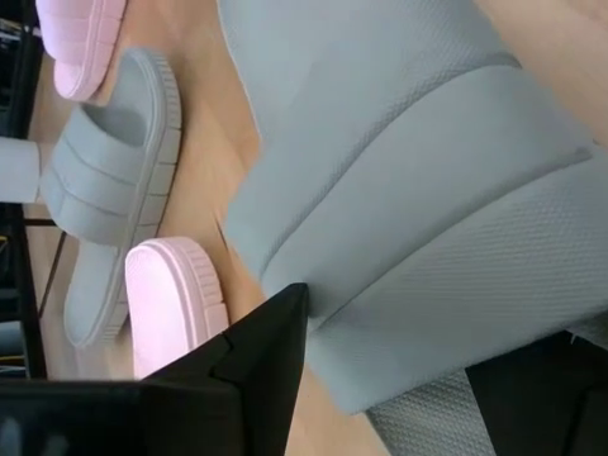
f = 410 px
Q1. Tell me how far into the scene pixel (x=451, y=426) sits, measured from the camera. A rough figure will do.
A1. The distance between the lens and pixel (x=451, y=426) is 11 centimeters.

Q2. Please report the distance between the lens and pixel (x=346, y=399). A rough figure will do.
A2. Along the camera's viewing axis, pixel (x=346, y=399) is 10 centimeters out.

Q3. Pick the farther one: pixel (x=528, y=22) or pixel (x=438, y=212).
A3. Depth comparison of pixel (x=528, y=22) and pixel (x=438, y=212): the farther is pixel (x=528, y=22).

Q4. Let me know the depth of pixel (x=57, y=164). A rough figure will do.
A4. The camera sees pixel (x=57, y=164) at a depth of 31 centimeters.

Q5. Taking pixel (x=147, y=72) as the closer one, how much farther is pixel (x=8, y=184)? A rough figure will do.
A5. Measured from the camera, pixel (x=8, y=184) sits behind pixel (x=147, y=72) by 39 centimeters.

